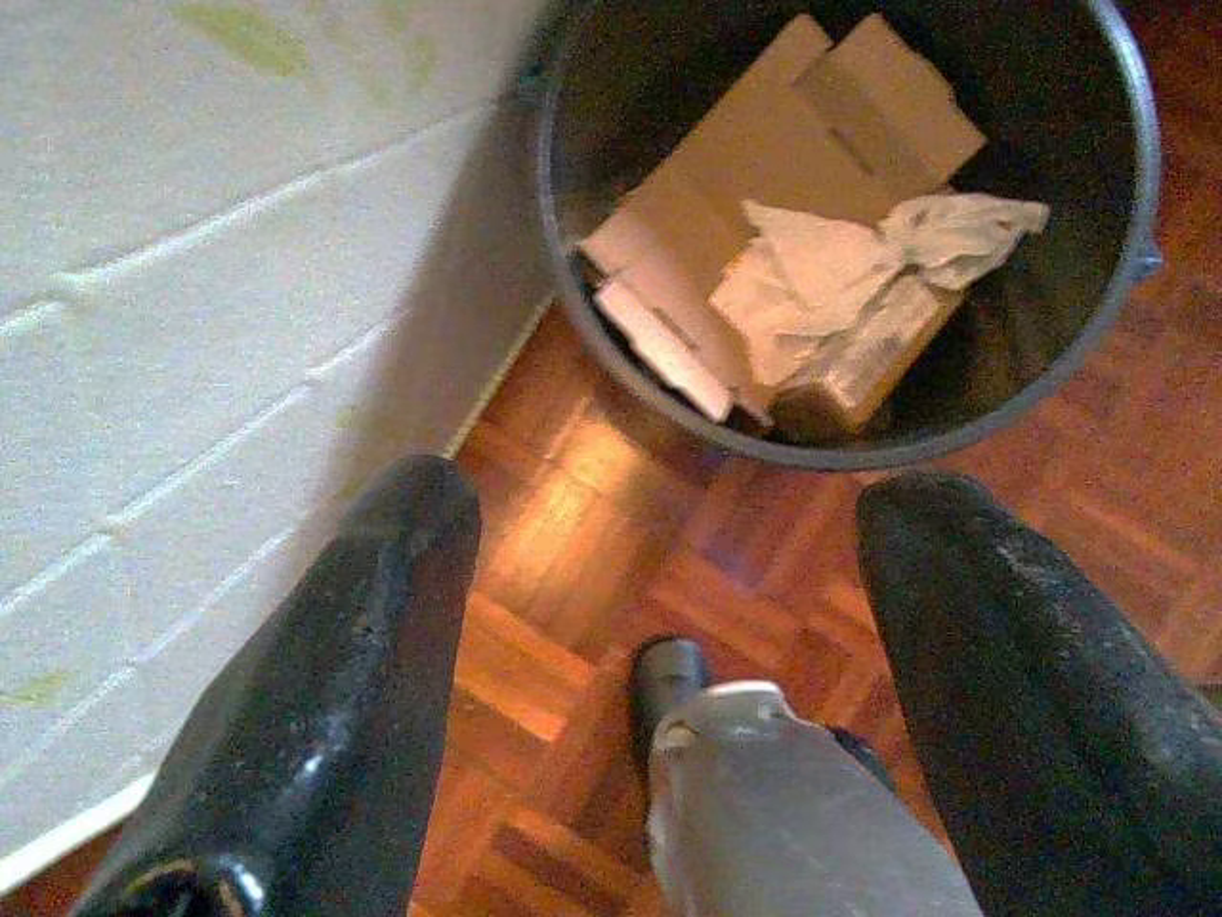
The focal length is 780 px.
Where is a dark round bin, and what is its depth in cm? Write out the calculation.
Location: (1045, 310)
Edge pixels: (547, 234), (1150, 234)
Apparent size = 1150 - 547 = 603 px
Real size: about 29.1 cm
Depth = focal length * real size / apparent size = 780 * 29.1 / 603 = 37.6 cm
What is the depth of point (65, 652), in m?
0.32
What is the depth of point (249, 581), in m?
0.42
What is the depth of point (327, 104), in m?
0.27
